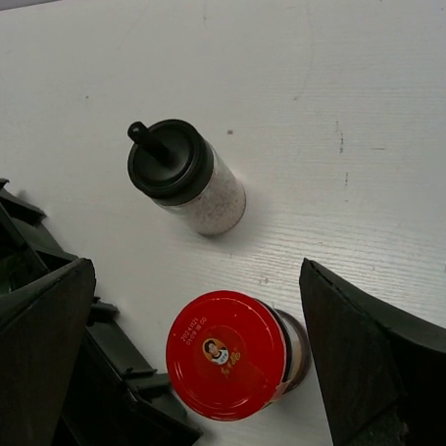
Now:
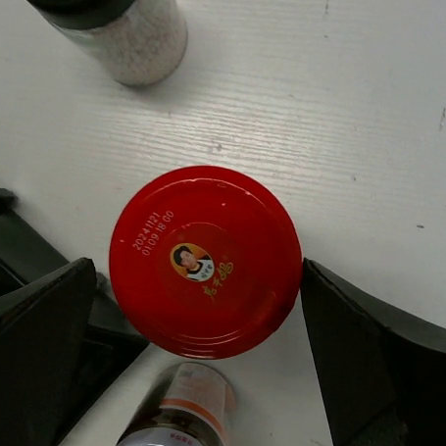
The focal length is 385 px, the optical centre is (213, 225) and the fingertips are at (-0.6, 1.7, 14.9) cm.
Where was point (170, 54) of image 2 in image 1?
[231, 215]
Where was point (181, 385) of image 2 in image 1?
out of view
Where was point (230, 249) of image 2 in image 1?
[239, 344]
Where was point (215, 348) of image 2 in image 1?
[233, 410]
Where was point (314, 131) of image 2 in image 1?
[339, 270]
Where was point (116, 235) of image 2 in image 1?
[171, 331]
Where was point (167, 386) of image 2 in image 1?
out of view
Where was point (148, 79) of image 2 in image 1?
[216, 231]
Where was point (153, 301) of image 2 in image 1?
[190, 376]
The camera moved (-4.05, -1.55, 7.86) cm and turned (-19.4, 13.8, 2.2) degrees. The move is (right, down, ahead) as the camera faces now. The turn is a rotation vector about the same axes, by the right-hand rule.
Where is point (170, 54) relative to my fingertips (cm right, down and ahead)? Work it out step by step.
In image 1: (231, 215)
Lens distortion: small
Without the rotation = (231, 215) rotated by (19.4, -13.8, -2.2) degrees = (131, 77)
Disparity in x = 131 - 170 = -39 px
Pixels from centre = 131 - 213 = -82 px
Depth = (focal length * move right - pixels from centre * move ahead) / disparity = (385 * (-4.05) - (-82) * 7.86) / (-39) = (-1559.25 - (-644.52)) / (-39) = -914.73 / (-39) = 23.5 cm
Right of the camera = (x - centre x) * depth / focal length = (170 - 213) * 23.5 / 385 = -2.6 cm
Down from the camera = (y - centre y) * depth / focal length = (54 - 225) * 23.5 / 385 = -10.4 cm
Offset = (right, down, depth) - fingertips = (-2.6, -10.4, 23.5) - (-0.6, 1.7, 14.9) = (-2.0, -12.1, 8.6) cm
Between the fingers? no
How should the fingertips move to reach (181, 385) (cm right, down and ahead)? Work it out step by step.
In image 1: out of view, so can't triangulate
Depth by eye: about 22.7 cm
Right of the camera = (x - centre x) * depth / focal length = (181 - 213) * 22.7 / 385 = -1.9 cm
Down from the camera = (y - centre y) * depth / focal length = (385 - 225) * 22.7 / 385 = 9.4 cm
Offset = (right, down, depth) - fingertips = (-1.9, 9.4, 22.7) - (-0.6, 1.7, 14.9) = (-1.3, 7.7, 7.8) cm
Between the fingers? no
